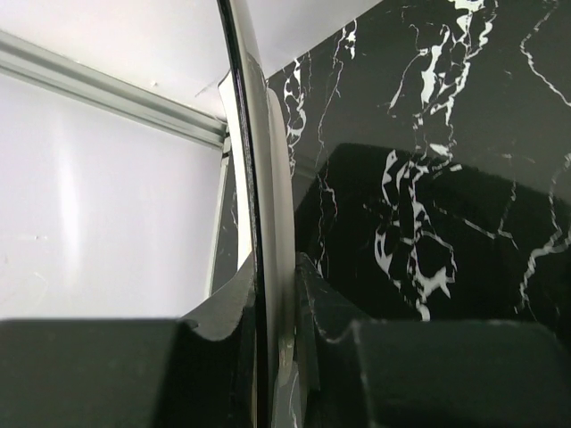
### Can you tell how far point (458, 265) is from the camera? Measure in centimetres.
About 17.9 centimetres

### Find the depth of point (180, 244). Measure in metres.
About 0.446 metres

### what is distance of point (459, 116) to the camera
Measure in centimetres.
About 19.5 centimetres

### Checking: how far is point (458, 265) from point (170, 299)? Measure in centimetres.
About 35.2 centimetres

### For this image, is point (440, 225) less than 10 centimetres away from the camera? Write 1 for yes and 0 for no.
0

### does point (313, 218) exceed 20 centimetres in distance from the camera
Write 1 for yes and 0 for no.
1

